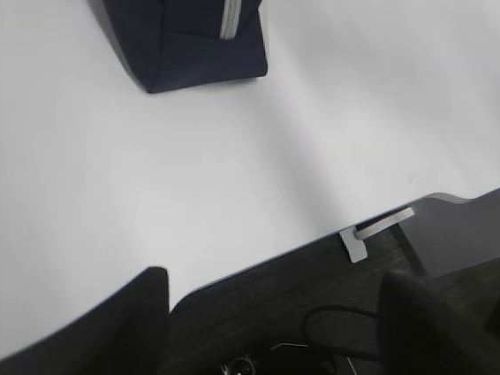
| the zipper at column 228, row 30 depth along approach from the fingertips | 31.4 centimetres |
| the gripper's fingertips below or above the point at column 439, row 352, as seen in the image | Above |
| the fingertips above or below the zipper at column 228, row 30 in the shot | Below |
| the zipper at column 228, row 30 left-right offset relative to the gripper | Left: 4.2 centimetres |
